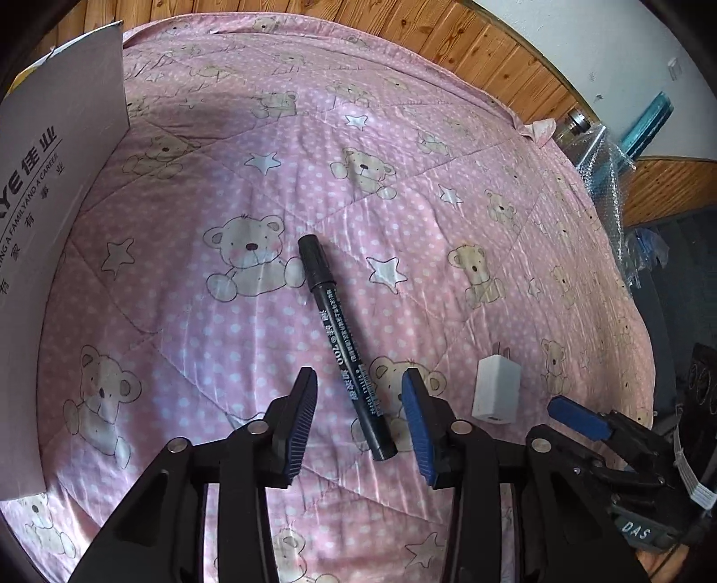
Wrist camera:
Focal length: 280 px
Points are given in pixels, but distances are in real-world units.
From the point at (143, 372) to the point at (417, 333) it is 16.1 cm.
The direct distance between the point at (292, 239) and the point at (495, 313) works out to 16.5 cm.
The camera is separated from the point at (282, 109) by 21.4 cm.
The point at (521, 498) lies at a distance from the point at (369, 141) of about 28.1 cm.
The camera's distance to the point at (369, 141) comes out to 23.4 cm.
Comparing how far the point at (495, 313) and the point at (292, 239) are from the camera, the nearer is the point at (292, 239).
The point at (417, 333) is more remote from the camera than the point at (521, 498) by 11.9 cm.
